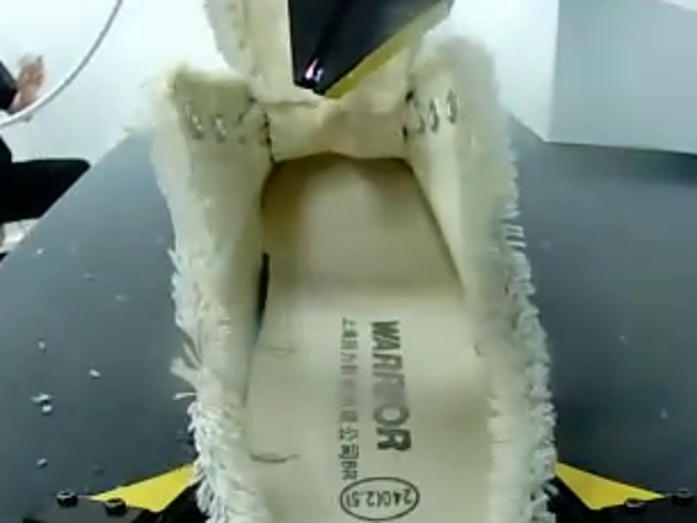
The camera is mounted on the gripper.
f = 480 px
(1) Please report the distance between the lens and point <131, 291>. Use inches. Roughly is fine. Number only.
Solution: 8
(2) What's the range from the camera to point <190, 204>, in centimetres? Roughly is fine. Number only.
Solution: 11
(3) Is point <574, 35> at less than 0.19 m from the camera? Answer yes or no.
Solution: No.
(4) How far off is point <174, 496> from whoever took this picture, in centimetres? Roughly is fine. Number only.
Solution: 8
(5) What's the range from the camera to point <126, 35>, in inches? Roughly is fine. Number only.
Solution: 53
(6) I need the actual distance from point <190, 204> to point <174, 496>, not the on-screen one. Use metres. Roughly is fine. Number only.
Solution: 0.06
